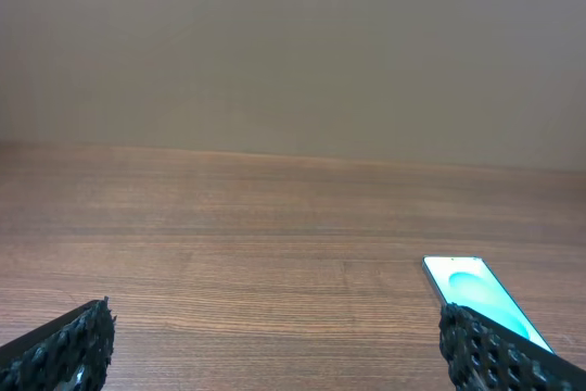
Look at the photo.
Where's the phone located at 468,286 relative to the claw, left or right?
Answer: right
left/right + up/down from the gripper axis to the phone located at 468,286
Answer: 18.6 centimeters to the right, 16.5 centimeters down
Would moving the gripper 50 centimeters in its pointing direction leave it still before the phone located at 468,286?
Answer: No
